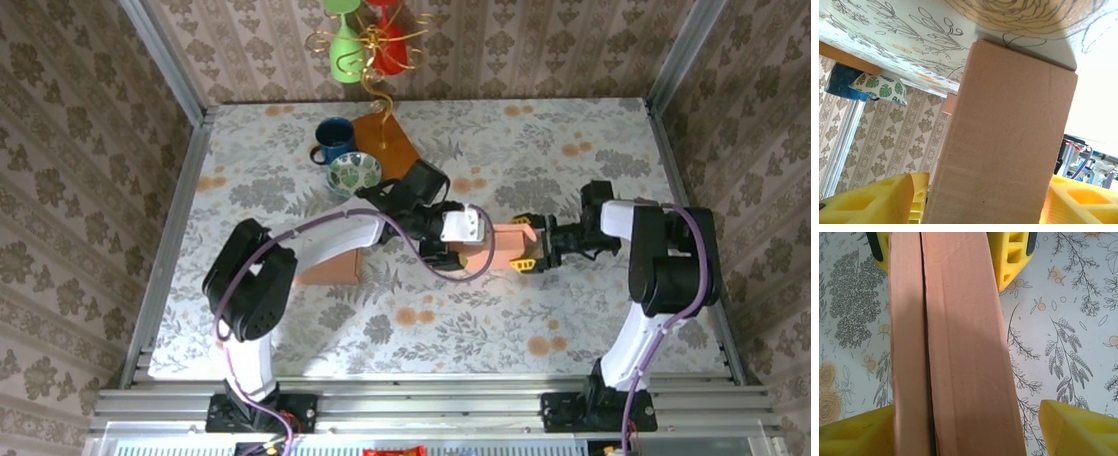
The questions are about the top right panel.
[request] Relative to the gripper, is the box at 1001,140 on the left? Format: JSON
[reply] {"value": false}
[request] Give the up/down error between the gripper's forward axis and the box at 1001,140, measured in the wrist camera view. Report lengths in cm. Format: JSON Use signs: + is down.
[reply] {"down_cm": -3.4}
